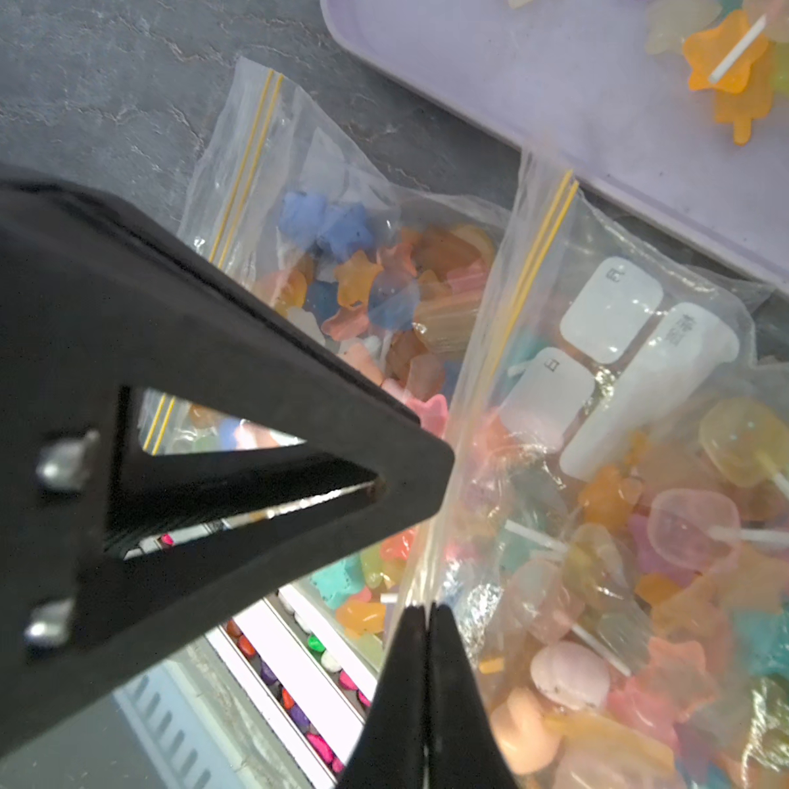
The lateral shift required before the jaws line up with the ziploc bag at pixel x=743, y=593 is 3.3 in to the right.
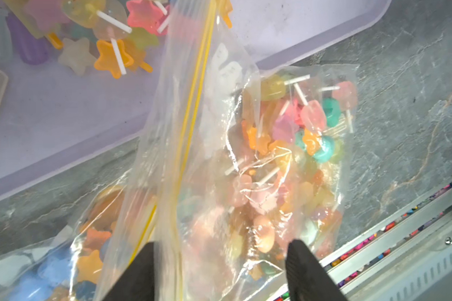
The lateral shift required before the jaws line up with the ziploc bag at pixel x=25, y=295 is 4.9 in to the left.
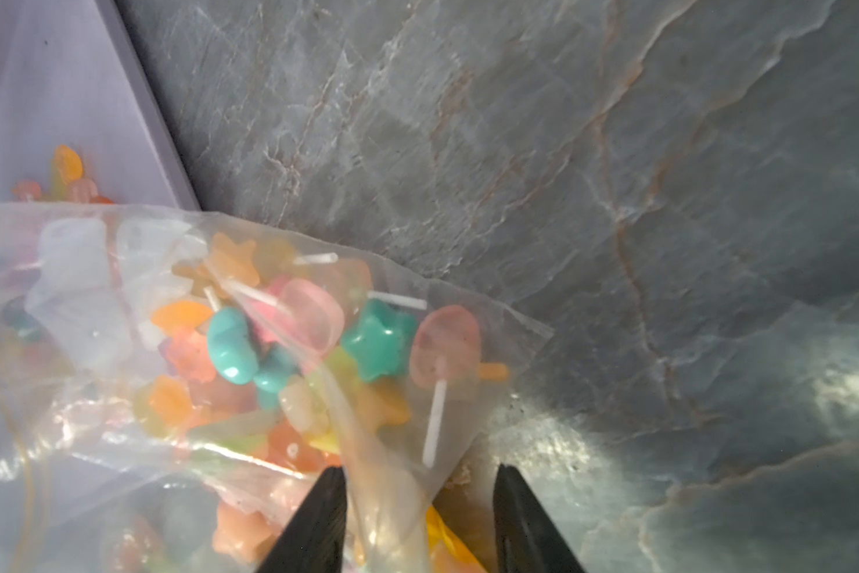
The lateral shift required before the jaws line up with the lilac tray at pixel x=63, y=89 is 8.2 in to the left.
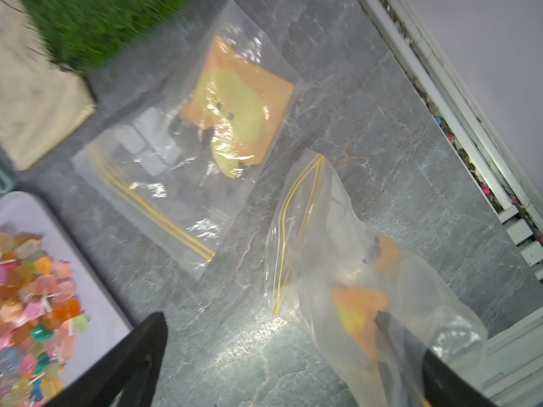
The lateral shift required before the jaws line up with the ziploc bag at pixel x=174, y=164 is 4.5 in to the left.
